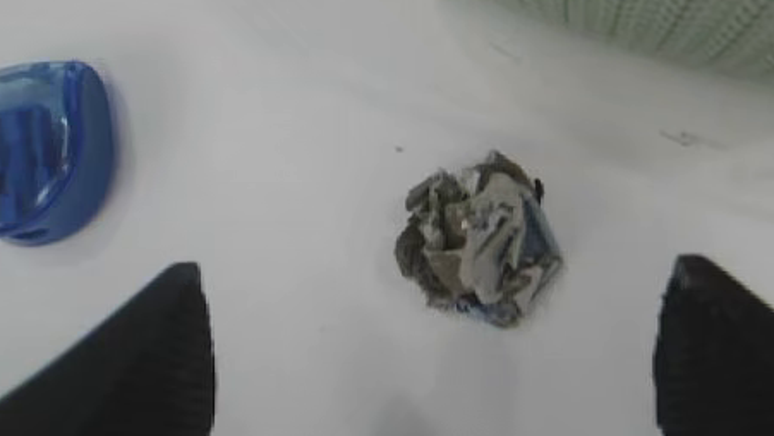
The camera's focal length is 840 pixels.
With respect to the gripper tips, the lateral displacement of the blue sharpener is 0.089 m to the left.
By my estimate, the blue sharpener is 0.187 m from the camera.
